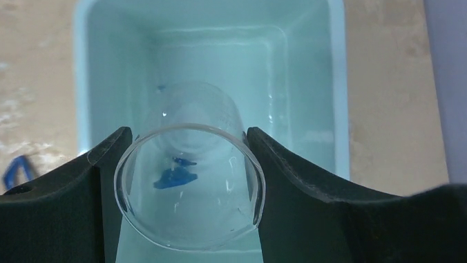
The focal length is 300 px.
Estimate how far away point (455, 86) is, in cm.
36.2
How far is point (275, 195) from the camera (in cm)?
9.6
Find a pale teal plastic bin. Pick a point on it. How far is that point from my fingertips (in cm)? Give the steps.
Where the fingertips would meet: at (189, 132), depth ≈ 15.0 cm
Pale teal plastic bin: at (241, 32), depth ≈ 35.5 cm
Ahead = object depth - fingertip depth = 35.5 - 15.0 = 20.5 cm
Right of the fingertips ≈ 5.9 cm
Down from the fingertips ≈ -9.7 cm
Straight-line distance = sqrt(ahead^2 + right^2 + down^2) = sqrt(20.5^2 + 5.9^2 + (-9.7)^2) = 23.4 cm
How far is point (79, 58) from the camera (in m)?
0.24
